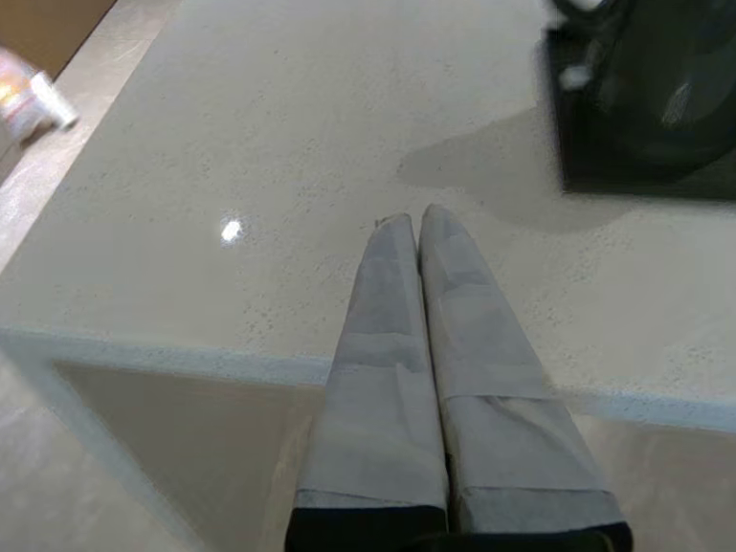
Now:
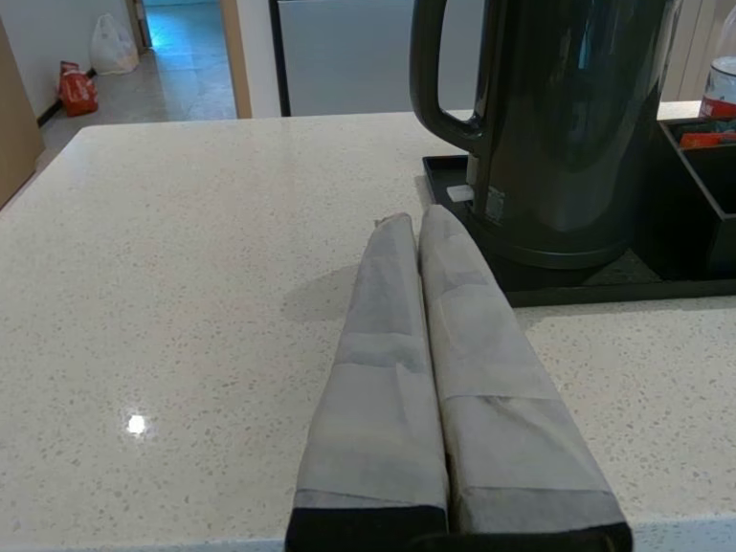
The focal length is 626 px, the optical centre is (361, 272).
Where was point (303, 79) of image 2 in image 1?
out of view
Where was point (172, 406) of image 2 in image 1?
[303, 249]
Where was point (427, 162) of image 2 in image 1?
[548, 33]
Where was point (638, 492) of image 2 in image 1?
[681, 375]
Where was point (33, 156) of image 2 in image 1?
out of view
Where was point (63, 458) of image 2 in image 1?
[218, 281]
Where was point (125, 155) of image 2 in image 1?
out of view
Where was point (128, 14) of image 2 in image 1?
out of view
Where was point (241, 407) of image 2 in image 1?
[359, 257]
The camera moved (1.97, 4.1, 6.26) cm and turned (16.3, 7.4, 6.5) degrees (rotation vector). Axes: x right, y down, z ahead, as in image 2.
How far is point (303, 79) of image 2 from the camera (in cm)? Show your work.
Match in image 1: out of view, so can't triangulate
Depth by eye ≈ 197.5 cm
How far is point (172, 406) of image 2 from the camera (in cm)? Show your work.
Match in image 1: (303, 249)
Lens distortion: small
With the camera's turn undone = (303, 249) rotated by (-16.3, -7.4, -6.5) degrees = (224, 444)
Shift in x = 224 - 172 = 52 px
Pixels from centre = 224 - 361 = -137 px
Depth = (focal length * move right - pixels from centre * move ahead) / shift = (626 * 1.97 - (-137) * 6.26) / 52 = (1233.22 - (-857.62)) / 52 = 2090.84 / 52 = 40.2 cm
